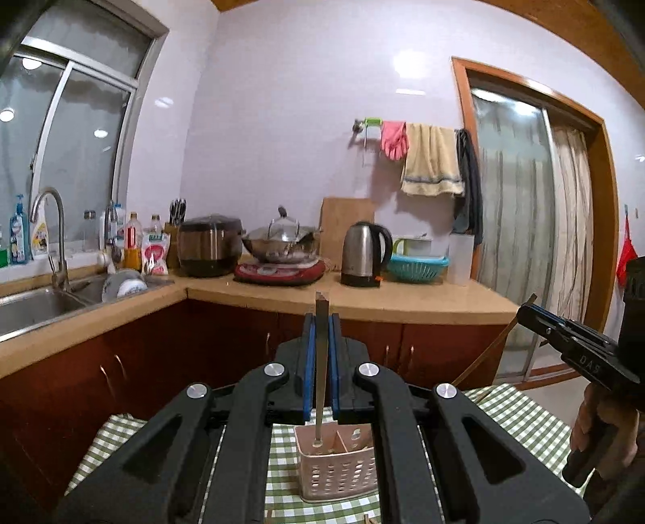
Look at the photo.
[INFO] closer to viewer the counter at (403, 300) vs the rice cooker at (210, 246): the counter
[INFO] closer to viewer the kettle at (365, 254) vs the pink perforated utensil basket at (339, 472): the pink perforated utensil basket
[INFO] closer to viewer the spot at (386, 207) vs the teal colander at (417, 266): the teal colander at (417, 266)
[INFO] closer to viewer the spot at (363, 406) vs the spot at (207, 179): the spot at (363, 406)
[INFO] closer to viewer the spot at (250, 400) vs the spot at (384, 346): the spot at (250, 400)
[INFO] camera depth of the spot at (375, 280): 861mm
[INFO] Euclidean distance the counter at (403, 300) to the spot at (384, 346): 151mm
